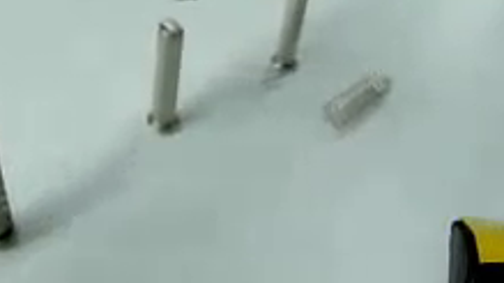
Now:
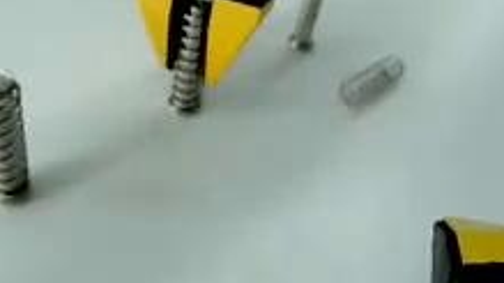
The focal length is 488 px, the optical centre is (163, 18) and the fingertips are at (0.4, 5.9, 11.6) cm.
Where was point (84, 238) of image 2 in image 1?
[74, 276]
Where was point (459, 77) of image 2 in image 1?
[449, 82]
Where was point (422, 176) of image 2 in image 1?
[415, 185]
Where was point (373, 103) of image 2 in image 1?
[360, 119]
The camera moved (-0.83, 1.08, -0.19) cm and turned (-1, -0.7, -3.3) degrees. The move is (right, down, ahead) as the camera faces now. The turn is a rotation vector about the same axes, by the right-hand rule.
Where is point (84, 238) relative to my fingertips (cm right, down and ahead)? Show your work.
Same point in image 1: (74, 276)
Lens distortion: too large to triangulate
Estimated depth ≈ 16.9 cm
Right of the camera ≈ -3.0 cm
Down from the camera ≈ 8.3 cm
From the fingertips = (right, down, depth) − fingertips = (-3.0, 8.3, 16.9) − (0.4, 5.9, 11.6) = (-3.4, 2.4, 5.3) cm
Would the fingertips close on that exact spot? no
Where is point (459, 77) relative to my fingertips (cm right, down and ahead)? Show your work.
Same point in image 1: (449, 82)
Lens distortion: too large to triangulate
Estimated depth ≈ 29.3 cm
Right of the camera ≈ 20.5 cm
Down from the camera ≈ 4.1 cm
From the fingertips = (right, down, depth) − fingertips = (20.5, 4.1, 29.3) − (0.4, 5.9, 11.6) = (20.1, -1.8, 17.7) cm
Would the fingertips close on that exact spot? no
